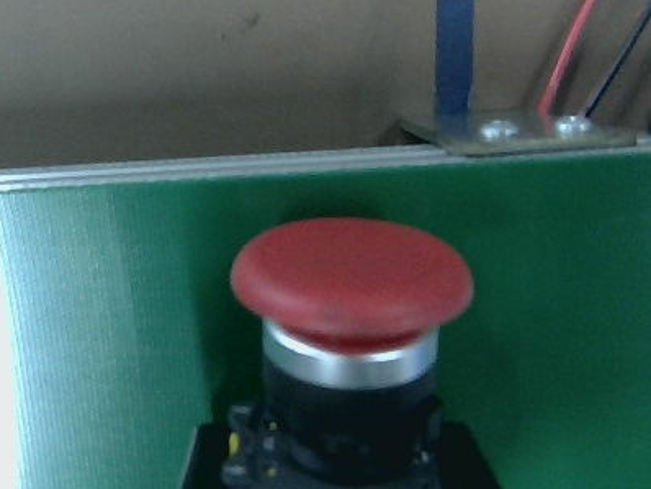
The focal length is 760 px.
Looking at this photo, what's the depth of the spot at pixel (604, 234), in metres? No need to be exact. 0.15 metres.
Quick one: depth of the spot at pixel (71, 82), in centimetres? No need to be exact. 21 centimetres.
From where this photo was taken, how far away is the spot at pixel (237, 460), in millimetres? 137 millimetres.
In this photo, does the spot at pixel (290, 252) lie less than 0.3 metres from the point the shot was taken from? Yes.
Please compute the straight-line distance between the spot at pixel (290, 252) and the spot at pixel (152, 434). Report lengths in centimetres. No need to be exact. 5 centimetres.
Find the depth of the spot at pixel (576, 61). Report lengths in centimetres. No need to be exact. 21 centimetres.
